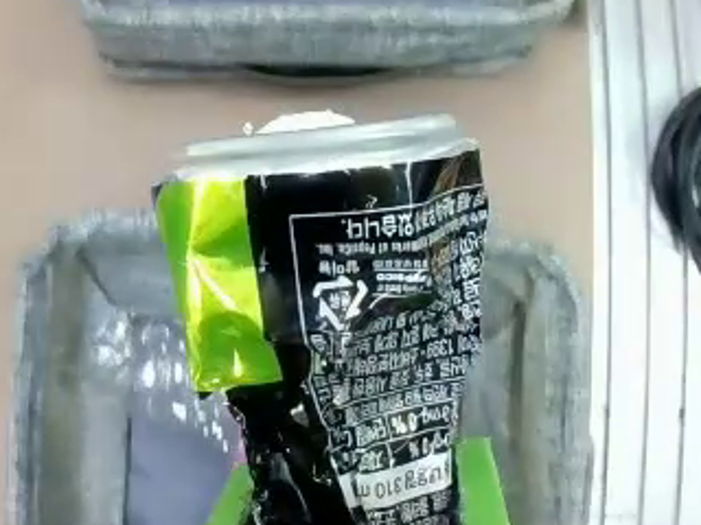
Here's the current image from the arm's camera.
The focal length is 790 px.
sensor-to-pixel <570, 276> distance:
31 cm
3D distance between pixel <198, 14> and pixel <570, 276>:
18 cm
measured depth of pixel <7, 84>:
38 cm
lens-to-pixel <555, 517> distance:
31 cm
